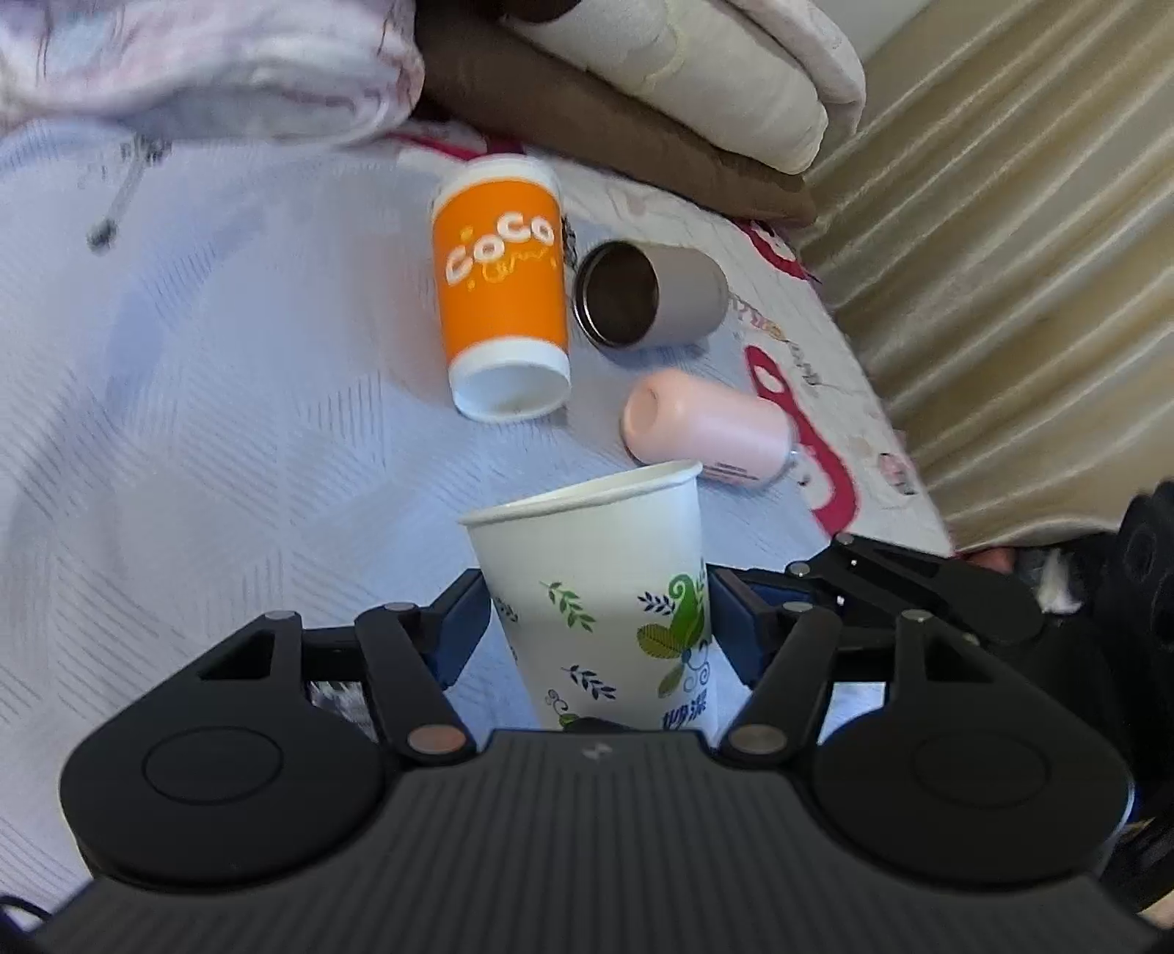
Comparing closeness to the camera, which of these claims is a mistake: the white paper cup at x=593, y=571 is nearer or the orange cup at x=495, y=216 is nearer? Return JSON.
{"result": "the orange cup is nearer"}
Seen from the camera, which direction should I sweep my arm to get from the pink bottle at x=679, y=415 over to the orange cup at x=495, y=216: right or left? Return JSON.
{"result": "left"}
